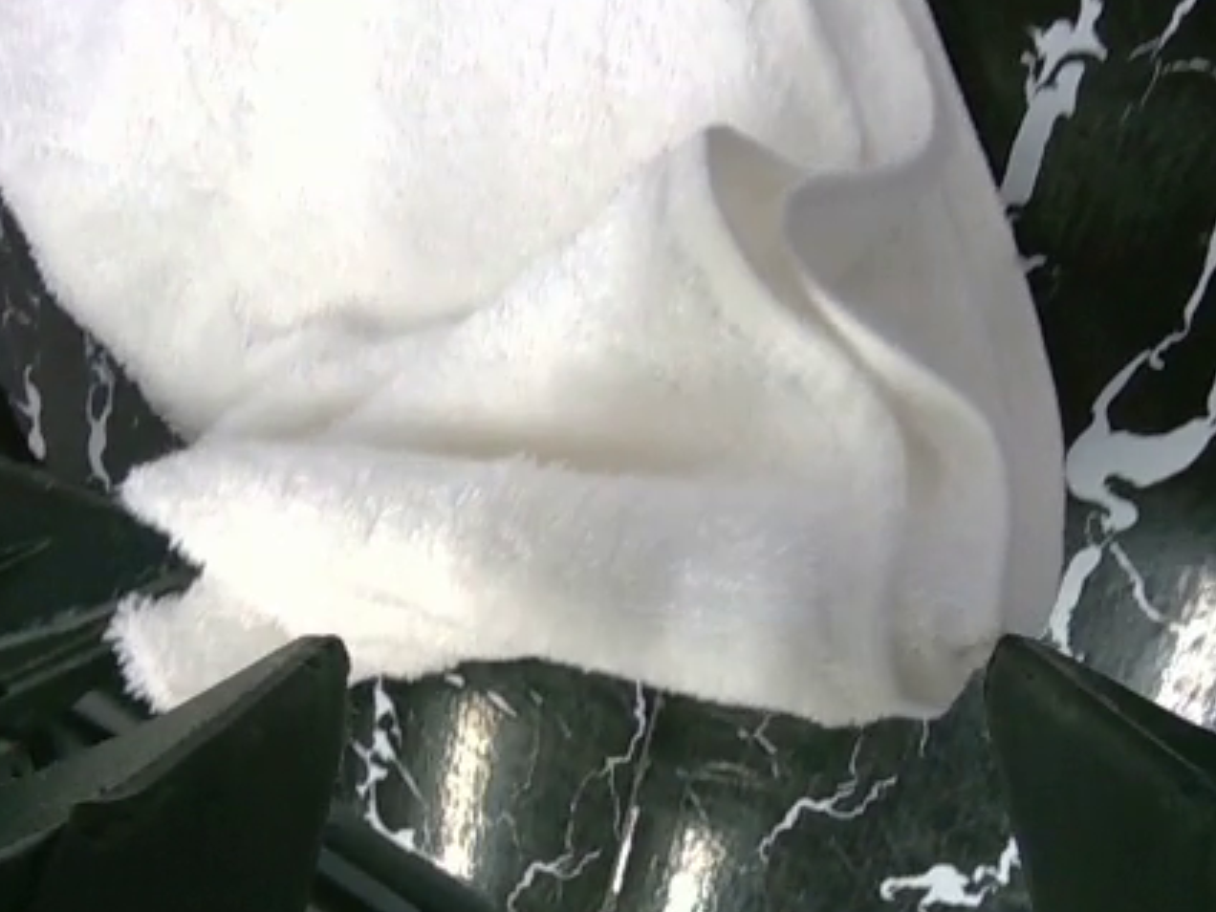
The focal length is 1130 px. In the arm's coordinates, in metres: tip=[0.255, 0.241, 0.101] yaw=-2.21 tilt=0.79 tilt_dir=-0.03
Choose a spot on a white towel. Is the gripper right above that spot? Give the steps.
White towel: pixel (509, 179)
Where the gripper would land: (897, 519)
Error right in the image ≈ -0.076 m
Error up in the image ≈ 0.067 m
Image right, in the arm's axes = (cos(yaw), sin(yaw)) = (cos(-2.21), sin(-2.21)) = (-0.597, -0.803)
Image up, in the arm's axes = (-sin(yaw), cos(yaw)) = (0.803, -0.597)
Move = error right * image right + error up * image up = -0.076 * (-0.597, -0.803) + 0.067 * (0.803, -0.597) = (0.099, 0.021) m
New position = tip + move = (0.255, 0.241) + (0.099, 0.021) = (0.354, 0.262) m
Length of the move = sqrt(0.099^2 + 0.021^2) = 0.101 m
Lined up (within 0.02 m)? 0.101 >= 0.02, so no
